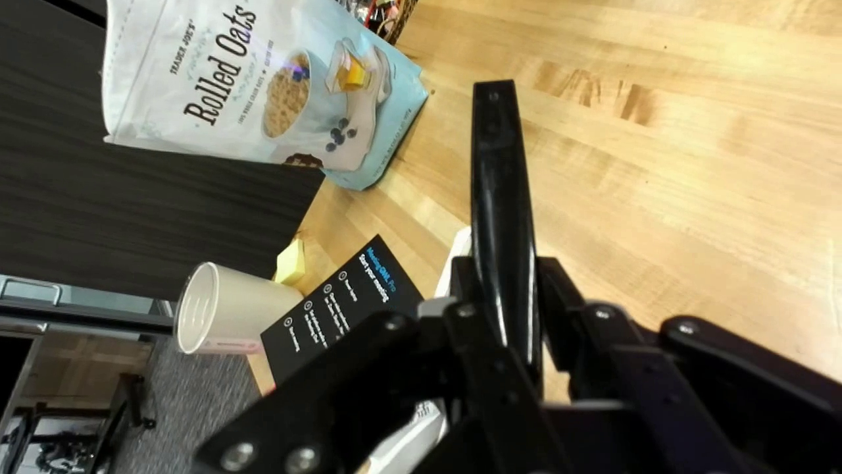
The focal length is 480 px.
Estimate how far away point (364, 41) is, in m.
0.484
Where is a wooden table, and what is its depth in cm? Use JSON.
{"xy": [691, 197], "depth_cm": 30.4}
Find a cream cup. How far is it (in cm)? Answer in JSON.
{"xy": [247, 312], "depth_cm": 52.2}
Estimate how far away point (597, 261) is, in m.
0.337
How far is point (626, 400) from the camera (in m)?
0.090
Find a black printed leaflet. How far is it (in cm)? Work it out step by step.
Position in the image: (348, 303)
Edge pixels: (267, 361), (402, 268)
Size in pixels = √((402 − 267)² + (361 − 268)²) = 164 px
Real size ≈ 17.6 cm
Depth = focal length × real size ÷ size in pixels = 480 × 17.6 ÷ 164 = 51.5 cm
